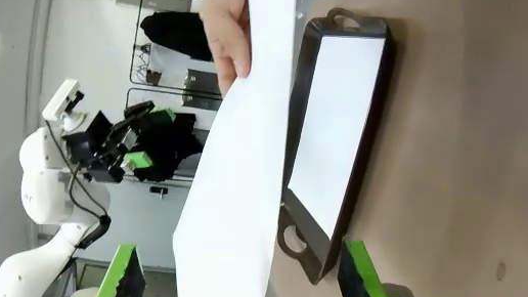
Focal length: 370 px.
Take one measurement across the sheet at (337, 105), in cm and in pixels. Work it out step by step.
Real span ~ 29.8 cm
Endpoints: (312, 215), (354, 36)
Span in pixels = sqrt((354 - 312)**2 + (215 - 36)**2) = 184 px
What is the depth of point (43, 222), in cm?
59.5
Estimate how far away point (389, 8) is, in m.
0.454
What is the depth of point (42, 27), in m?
3.716
